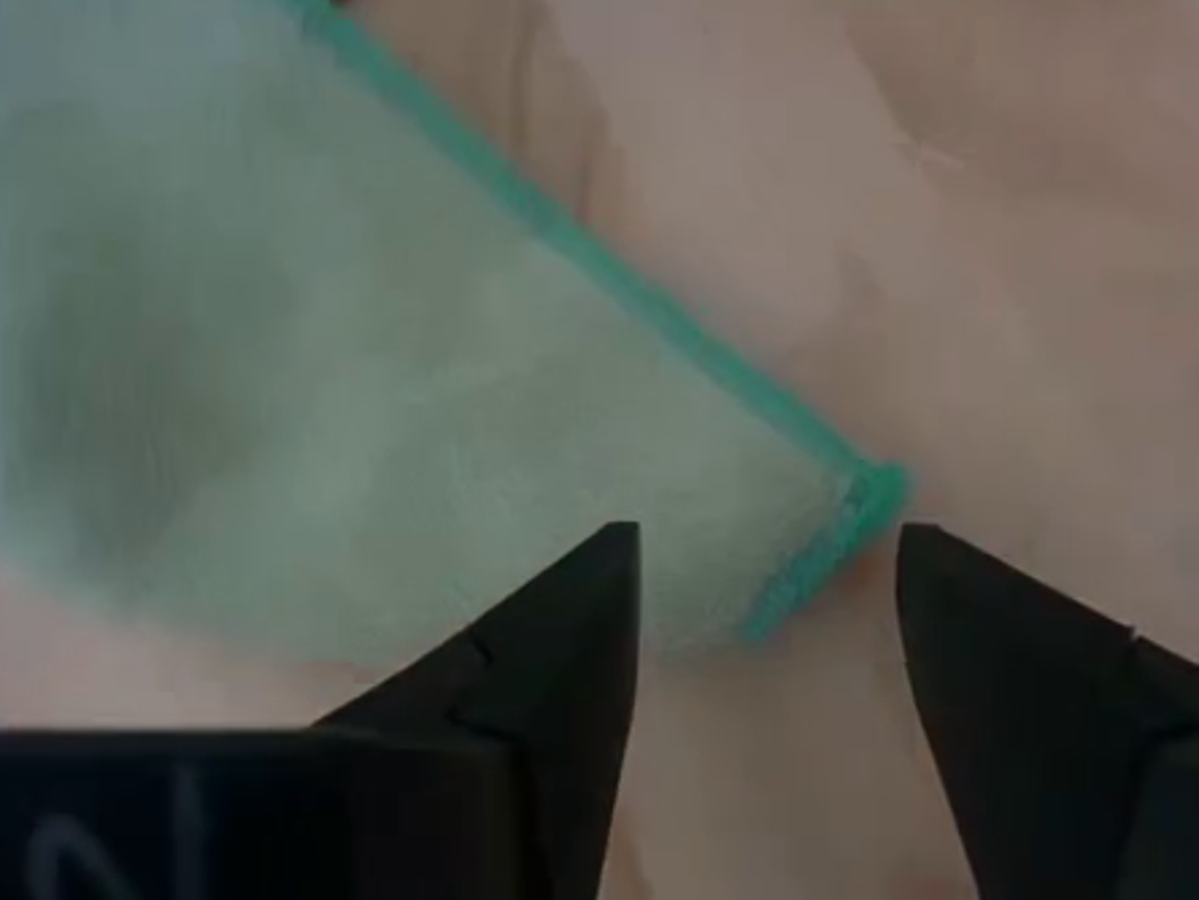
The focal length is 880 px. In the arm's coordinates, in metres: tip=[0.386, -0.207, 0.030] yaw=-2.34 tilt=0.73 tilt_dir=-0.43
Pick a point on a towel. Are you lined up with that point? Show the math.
Towel: pixel (263, 377)
Where the gripper would land if it went straight down: (831, 608)
Gap right in the picture ≈ -0.105 m
Gap up in the picture ≈ 0.046 m
Picture right, in the arm's axes = (cos(yaw), sin(yaw)) = (cos(-2.34), sin(-2.34)) = (-0.696, -0.718)
Picture up, in the arm's axes = (-sin(yaw), cos(yaw)) = (0.718, -0.696)
Move = gap right × picture right + gap up × picture up = -0.105 × (-0.696, -0.718) + 0.046 × (0.718, -0.696) = (0.106, 0.043) m
Target = tip + move = (0.386, -0.207) + (0.106, 0.043) = (0.492, -0.164) m
Distance to move = √(0.106² + 0.043²) = 0.114 m
Lined up (within 0.02 m)? 0.114 ≥ 0.02, so no
